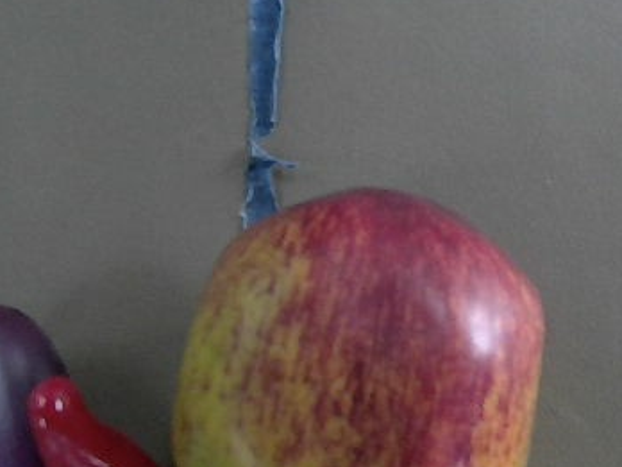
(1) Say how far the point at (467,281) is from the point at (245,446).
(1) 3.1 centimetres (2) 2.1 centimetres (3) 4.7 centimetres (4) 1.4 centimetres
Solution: 3
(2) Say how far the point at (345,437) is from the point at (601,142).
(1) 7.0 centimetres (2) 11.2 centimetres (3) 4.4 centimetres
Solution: 2
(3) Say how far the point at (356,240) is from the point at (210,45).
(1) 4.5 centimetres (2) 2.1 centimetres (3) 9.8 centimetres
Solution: 3
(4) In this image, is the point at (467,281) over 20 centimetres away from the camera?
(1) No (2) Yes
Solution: 1
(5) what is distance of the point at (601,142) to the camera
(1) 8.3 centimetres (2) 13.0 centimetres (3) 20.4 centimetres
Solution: 3
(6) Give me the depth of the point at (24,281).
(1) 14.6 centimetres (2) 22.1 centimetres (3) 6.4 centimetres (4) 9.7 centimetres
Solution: 2
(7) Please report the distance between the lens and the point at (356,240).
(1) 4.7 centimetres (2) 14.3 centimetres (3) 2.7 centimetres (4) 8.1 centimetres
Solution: 2
